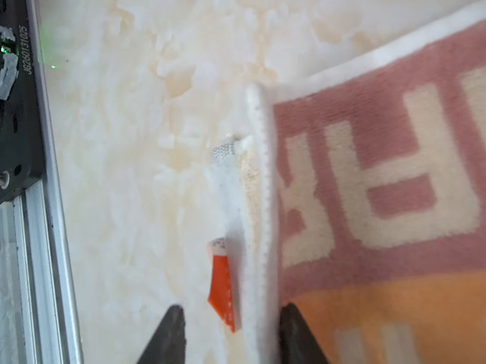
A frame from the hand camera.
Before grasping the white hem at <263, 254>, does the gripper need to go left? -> No.
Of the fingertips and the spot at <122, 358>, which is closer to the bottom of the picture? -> The spot at <122, 358>.
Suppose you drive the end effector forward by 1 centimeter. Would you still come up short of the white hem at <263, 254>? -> Yes.
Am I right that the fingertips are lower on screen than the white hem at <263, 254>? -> Yes.
